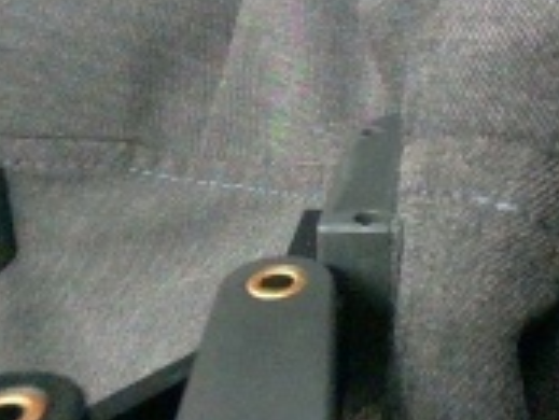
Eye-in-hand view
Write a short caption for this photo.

Black gripper parts against grey fabric

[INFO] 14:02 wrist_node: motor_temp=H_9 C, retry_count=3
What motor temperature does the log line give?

H_9 C

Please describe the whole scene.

Dark gripper parts, some with brass-coloured rings set into them, are seen close up in front of grey woven fabric. The fabric has soft folds and a line of pale stitching running across it. The picture is a little blurry.

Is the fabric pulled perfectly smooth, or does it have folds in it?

It has folds

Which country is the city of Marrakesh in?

Morocco

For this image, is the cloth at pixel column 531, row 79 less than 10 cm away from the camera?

yes

